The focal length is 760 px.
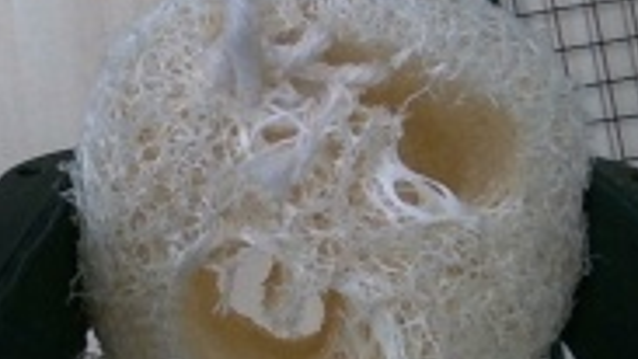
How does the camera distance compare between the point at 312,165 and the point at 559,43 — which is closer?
the point at 312,165

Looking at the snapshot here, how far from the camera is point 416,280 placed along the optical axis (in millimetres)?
72

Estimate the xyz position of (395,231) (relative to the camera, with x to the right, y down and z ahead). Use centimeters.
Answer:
(0.7, 0.5, 7.0)

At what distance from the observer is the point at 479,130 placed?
73 millimetres

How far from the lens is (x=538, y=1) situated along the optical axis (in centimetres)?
25.6

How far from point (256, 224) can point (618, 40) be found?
221mm

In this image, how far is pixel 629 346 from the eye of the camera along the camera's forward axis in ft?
0.269

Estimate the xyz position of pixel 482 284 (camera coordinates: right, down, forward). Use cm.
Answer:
(1.5, 1.0, 7.3)

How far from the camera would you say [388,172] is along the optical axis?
71mm

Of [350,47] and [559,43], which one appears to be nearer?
[350,47]

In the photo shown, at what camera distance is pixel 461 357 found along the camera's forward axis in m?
0.074

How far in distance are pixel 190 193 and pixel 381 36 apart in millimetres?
22

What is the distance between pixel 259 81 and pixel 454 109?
0.019 meters

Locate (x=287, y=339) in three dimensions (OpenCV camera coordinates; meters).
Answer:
(-0.003, 0.016, 0.075)

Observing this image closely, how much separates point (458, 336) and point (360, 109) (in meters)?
0.023

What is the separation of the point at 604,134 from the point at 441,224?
20.4cm

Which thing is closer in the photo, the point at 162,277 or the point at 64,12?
the point at 162,277

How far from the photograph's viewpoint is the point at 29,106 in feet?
0.805

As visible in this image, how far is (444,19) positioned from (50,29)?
0.208 metres

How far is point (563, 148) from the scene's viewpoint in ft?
0.243

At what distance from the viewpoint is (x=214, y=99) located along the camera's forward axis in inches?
2.62
